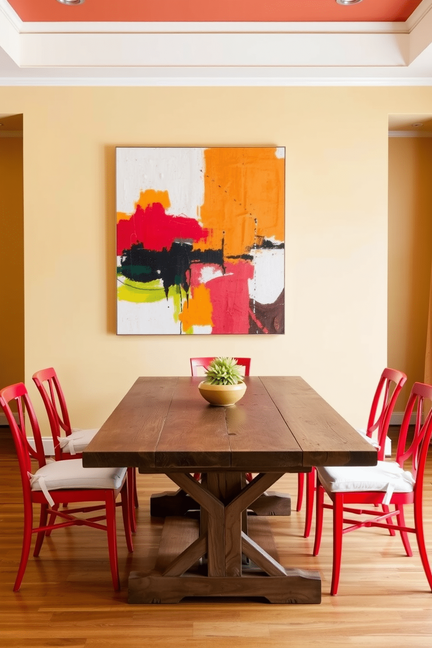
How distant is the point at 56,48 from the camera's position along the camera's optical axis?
14.2 feet

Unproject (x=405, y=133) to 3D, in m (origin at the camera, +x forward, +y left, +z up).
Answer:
(5.34, -1.73, 1.74)

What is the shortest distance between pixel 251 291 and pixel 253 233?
457mm

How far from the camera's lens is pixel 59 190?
4609 millimetres

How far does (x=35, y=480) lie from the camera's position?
264cm

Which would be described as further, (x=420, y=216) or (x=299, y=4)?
(x=420, y=216)

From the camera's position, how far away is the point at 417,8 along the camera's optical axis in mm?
4055

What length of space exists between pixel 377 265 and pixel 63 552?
10.3 feet

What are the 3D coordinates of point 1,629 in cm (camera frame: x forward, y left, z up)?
(229, 84, -120)

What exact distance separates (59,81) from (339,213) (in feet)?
7.96

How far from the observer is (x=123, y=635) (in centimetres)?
224

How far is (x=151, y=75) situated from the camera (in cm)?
447

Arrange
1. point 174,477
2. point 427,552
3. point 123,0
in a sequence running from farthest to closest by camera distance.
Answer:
point 123,0, point 427,552, point 174,477

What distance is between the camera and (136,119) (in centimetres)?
459

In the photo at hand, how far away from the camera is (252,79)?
454 cm

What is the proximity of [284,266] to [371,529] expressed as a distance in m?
2.10

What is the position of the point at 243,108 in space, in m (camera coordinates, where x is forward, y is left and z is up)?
(4.59, -0.22, 1.69)

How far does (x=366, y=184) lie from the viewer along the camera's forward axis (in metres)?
4.63

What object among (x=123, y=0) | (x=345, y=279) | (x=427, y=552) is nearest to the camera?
(x=427, y=552)

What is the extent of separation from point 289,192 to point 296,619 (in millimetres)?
3198

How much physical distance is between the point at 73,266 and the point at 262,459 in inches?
119

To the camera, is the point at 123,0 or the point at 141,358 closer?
the point at 123,0

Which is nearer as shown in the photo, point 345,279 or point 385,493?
point 385,493
